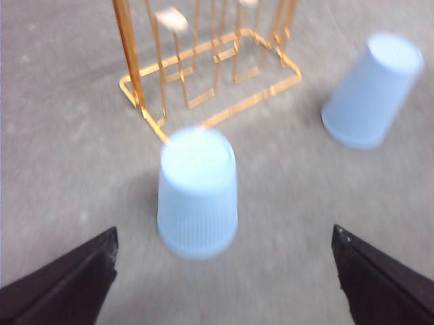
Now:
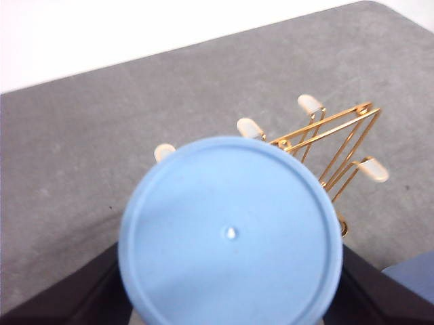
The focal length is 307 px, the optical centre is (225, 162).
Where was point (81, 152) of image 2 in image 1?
[54, 31]
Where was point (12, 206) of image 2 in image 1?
out of view
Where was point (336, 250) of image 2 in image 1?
moved
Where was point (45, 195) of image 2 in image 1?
[24, 63]
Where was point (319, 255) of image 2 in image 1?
moved
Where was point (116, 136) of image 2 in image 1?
[86, 18]
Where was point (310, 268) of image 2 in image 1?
moved
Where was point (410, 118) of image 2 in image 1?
out of view
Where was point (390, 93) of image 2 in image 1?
out of view
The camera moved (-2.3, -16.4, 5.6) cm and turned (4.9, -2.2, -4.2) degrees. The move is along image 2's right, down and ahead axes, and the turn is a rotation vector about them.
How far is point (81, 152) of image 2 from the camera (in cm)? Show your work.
Same point in image 1: (54, 31)
Lens distortion: small
Without the rotation = (54, 31) rotated by (-4.9, 2.2, 4.2) degrees = (83, 52)
Parallax in y = 52 - 152 = -100 px
Pixels from centre = 52 - 162 = -110 px
Depth = (focal length · move down - pixels from centre · move ahead) / parallax = (307 · (-16.4) - (-110) · 5.6) / (-100) = (-5034.8 - (-616)) / (-100) = -4418.8 / (-100) = 44.2 cm
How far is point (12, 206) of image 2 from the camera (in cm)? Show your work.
Same point in image 1: out of view, so can't triangulate
Depth ≈ 38.7 cm
